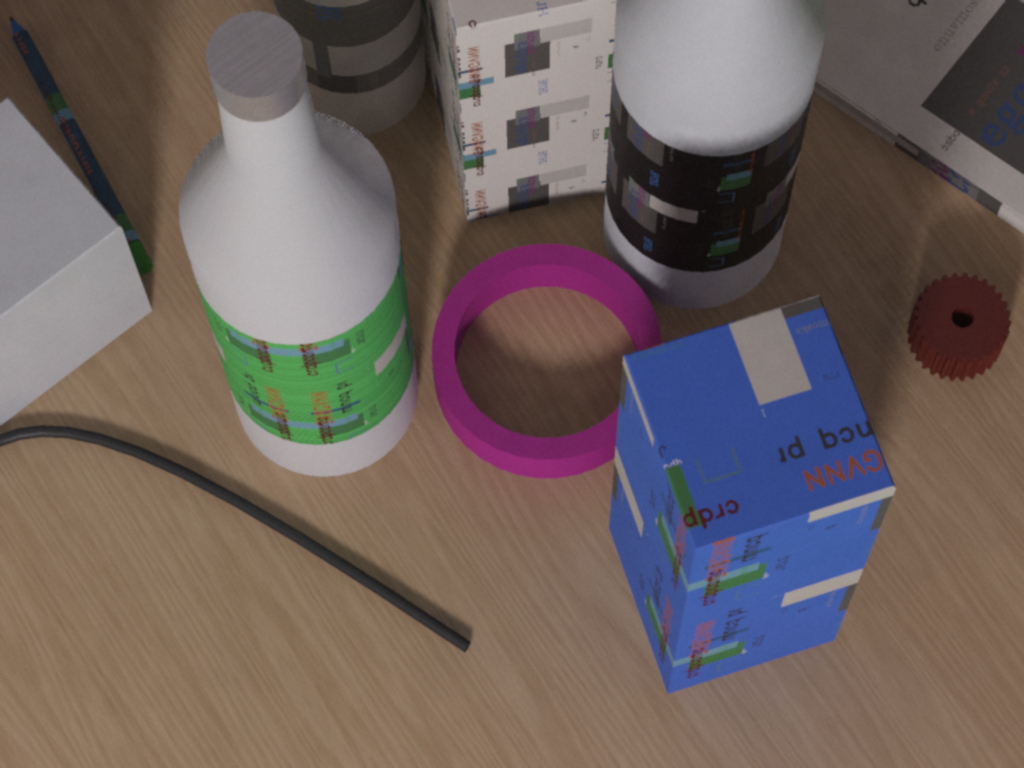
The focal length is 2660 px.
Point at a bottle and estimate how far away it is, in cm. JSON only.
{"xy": [298, 261], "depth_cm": 90.5}
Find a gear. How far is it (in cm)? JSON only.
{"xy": [958, 327], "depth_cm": 109.0}
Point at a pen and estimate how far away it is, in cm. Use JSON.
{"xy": [78, 143], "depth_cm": 113.9}
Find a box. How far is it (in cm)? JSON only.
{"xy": [744, 491], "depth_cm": 88.2}
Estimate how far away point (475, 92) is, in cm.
102.1
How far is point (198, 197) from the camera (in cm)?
91.1
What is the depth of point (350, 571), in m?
1.075
